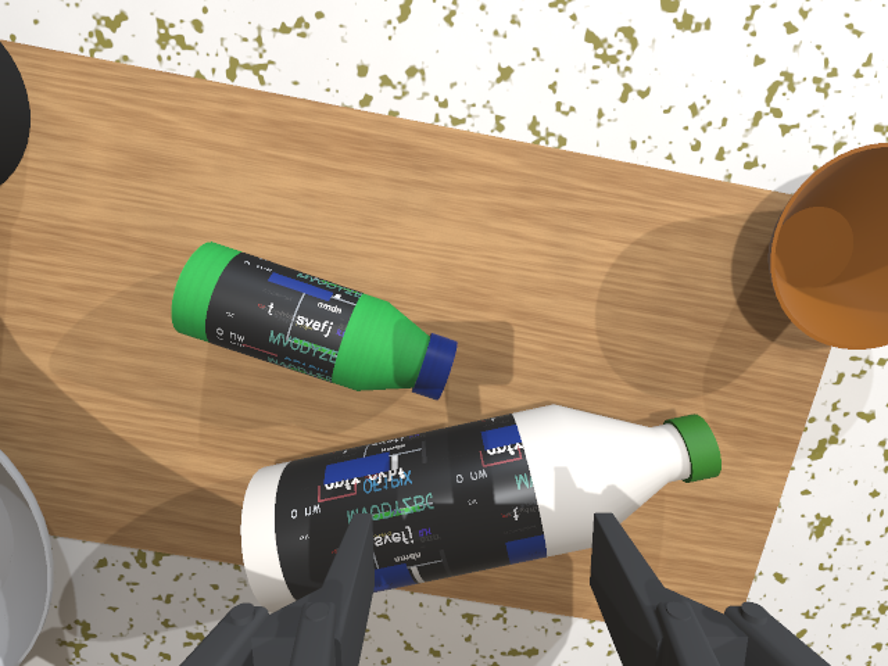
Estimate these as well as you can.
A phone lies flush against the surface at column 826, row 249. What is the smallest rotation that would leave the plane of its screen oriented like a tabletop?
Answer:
0°
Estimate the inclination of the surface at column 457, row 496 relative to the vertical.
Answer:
60°
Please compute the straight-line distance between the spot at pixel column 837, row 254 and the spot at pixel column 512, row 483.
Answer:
20.1 cm
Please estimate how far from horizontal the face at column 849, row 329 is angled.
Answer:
59°
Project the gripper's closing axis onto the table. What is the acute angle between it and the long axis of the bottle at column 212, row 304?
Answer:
19°
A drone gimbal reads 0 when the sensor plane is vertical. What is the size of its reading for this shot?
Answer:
79°
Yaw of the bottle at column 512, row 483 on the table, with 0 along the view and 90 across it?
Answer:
80°
